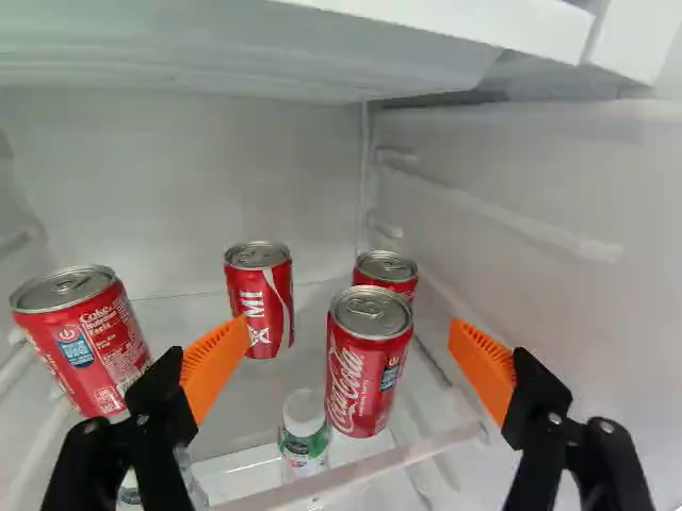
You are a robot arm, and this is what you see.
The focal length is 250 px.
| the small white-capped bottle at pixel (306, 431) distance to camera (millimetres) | 232 |
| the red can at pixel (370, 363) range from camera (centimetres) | 15 |
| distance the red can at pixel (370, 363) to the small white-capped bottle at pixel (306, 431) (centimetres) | 13 |
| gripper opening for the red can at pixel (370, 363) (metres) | 0.05 |
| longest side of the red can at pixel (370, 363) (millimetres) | 111 |
